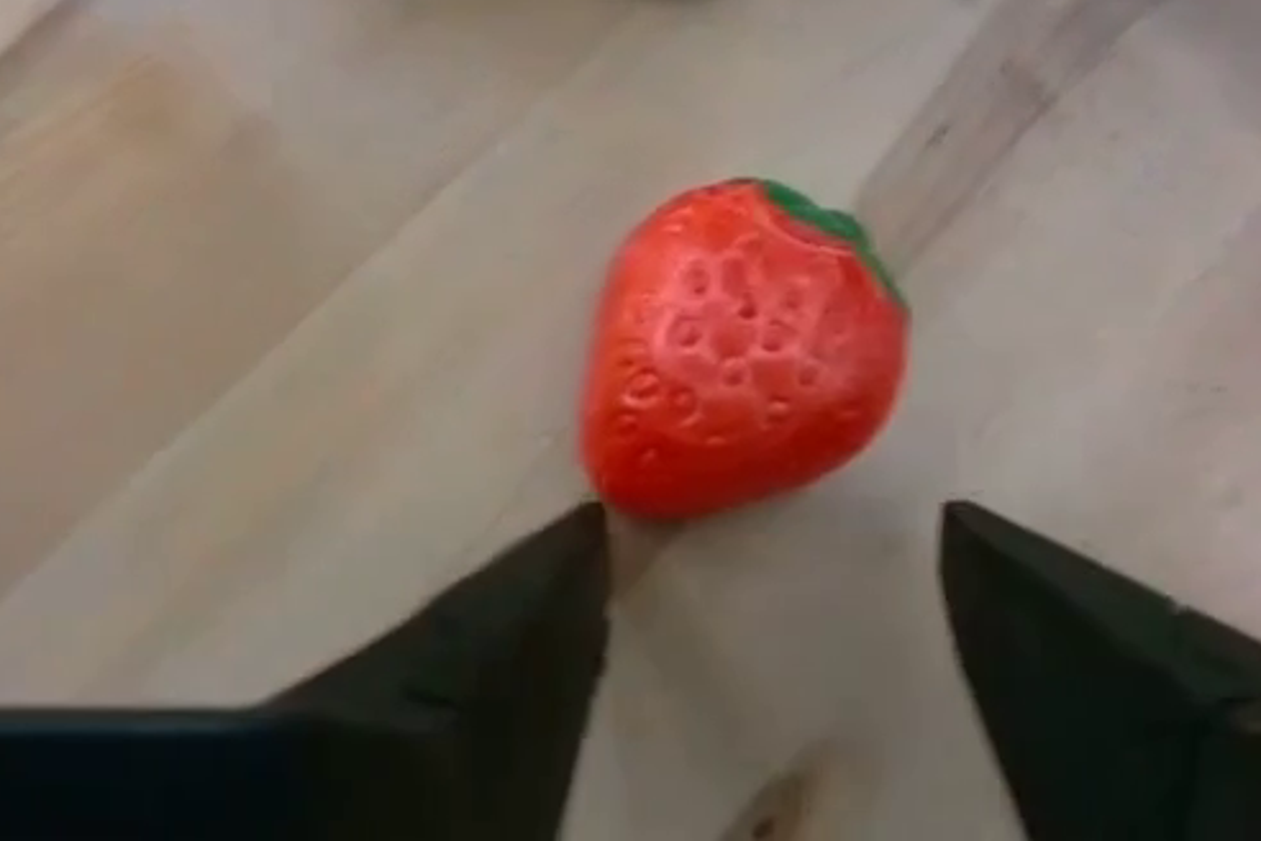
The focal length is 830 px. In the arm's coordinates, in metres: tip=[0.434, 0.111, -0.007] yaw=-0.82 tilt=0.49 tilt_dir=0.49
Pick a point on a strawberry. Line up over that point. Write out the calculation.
Strawberry: pixel (752, 319)
Where the gripper would land: (773, 530)
Offset right in the image ≈ -0.007 m
Offset up in the image ≈ 0.025 m
Image right, in the arm's axes = (cos(yaw), sin(yaw)) = (cos(-0.82), sin(-0.82)) = (0.682, -0.731)
Image up, in the arm's axes = (-sin(yaw), cos(yaw)) = (0.731, 0.682)
Move = offset right · image right + offset up · image up = -0.007 · (0.682, -0.731) + 0.025 · (0.731, 0.682) = (0.014, 0.022) m
Target = tip + move = (0.434, 0.111) + (0.014, 0.022) = (0.448, 0.133) m
Distance to move = √(0.014² + 0.022²) = 0.026 m
Lined up before moving (within 0.02 m)? 0.026 ≥ 0.02, so no
